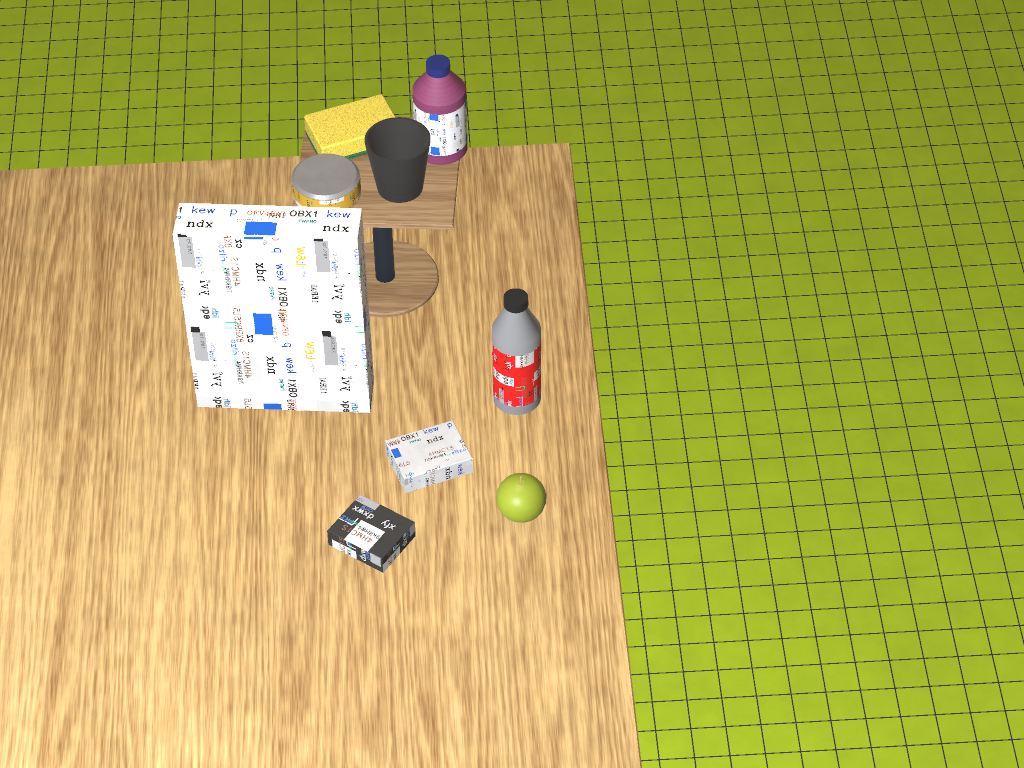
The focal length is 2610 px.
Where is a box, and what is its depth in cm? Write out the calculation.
Position in the image: (429, 456)
Edge pixels: (393, 467), (465, 445)
Size in the image = sqrt((465 - 393)**2 + (467 - 445)**2) = 75 px
True size ~ 9.3 cm
Depth = focal length * true size / size in the image = 2610 * 9.3 / 75 = 323.6 cm
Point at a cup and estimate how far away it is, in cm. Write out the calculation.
Position in the image: (398, 157)
Edge pixels: (391, 118), (413, 198)
Size in the image = sqrt((413 - 391)**2 + (198 - 118)**2) = 83 px
True size ~ 10.3 cm
Depth = focal length * true size / size in the image = 2610 * 10.3 / 83 = 323.9 cm
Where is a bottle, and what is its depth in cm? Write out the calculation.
Position in the image: (442, 110)
Edge pixels: (413, 110), (466, 108)
Size in the image = sqrt((466 - 413)**2 + (110 - 108)**2) = 53 px
True size ~ 6.6 cm
Depth = focal length * true size / size in the image = 2610 * 6.6 / 53 = 325.0 cm
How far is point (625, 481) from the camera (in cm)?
401.2
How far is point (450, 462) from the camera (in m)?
3.177
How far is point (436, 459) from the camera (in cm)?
318.1
